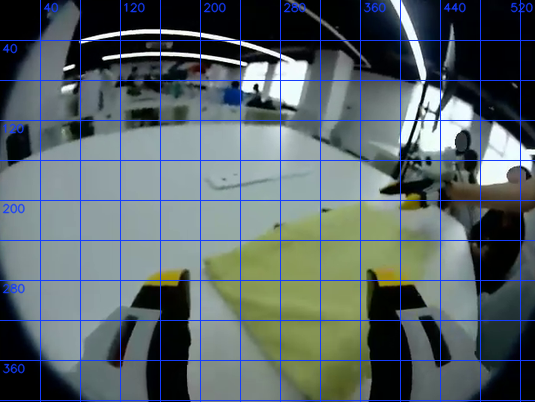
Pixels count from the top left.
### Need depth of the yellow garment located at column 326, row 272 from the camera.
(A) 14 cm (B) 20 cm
B

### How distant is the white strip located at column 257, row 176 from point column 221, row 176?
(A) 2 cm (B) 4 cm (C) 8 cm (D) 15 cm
C

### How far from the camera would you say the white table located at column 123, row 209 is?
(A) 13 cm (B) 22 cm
B

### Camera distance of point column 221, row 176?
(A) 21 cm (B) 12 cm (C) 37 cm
C

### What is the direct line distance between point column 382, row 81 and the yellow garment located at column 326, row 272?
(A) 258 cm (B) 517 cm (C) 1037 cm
B

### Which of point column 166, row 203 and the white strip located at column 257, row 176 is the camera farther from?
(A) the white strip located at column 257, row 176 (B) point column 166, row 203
A

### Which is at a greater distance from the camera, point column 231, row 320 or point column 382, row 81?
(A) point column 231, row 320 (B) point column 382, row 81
B

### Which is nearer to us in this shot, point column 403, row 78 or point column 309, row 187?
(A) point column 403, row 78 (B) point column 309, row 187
B

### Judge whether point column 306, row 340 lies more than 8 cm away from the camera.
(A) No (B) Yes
B

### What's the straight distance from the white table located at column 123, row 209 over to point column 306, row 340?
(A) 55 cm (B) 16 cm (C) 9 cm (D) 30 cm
D

